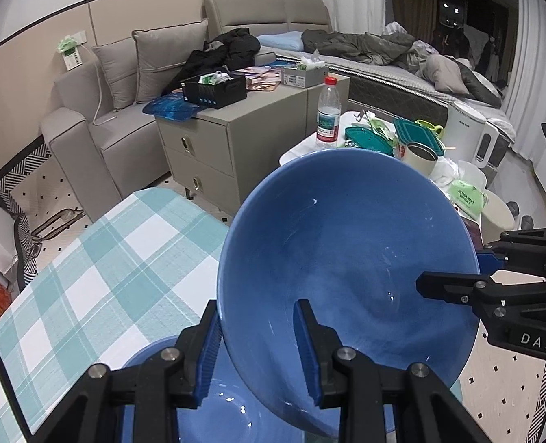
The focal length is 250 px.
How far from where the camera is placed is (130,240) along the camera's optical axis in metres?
0.371

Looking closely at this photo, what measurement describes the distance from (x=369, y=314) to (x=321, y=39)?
6.771ft

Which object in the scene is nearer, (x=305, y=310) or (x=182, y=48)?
(x=305, y=310)

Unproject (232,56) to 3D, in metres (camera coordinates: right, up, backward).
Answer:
(-0.211, 0.931, -1.161)

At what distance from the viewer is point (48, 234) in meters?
0.951

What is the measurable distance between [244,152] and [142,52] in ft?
2.987

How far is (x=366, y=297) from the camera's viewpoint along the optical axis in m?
0.169

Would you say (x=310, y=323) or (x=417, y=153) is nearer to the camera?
(x=310, y=323)

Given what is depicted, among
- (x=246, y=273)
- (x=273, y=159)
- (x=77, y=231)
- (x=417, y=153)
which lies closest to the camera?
(x=246, y=273)

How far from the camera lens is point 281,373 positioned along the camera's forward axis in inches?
4.42

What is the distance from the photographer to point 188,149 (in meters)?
0.754

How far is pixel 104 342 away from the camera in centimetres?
24.9

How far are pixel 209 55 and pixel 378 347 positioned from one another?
1.485 metres

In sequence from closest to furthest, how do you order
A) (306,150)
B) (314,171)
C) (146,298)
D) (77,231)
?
(314,171)
(146,298)
(306,150)
(77,231)

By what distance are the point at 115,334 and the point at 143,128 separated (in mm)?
936

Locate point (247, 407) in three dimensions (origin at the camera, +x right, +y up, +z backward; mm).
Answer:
(-22, -175, -187)

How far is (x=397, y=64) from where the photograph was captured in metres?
1.473

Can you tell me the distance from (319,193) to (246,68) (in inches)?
41.84

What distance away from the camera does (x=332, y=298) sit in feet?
0.548

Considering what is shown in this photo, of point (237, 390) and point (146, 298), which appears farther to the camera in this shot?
point (146, 298)

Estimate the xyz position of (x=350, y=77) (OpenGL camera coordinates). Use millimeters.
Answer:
(454, 844, -1229)

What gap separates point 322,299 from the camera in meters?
0.165

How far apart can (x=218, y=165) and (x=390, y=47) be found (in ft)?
5.276
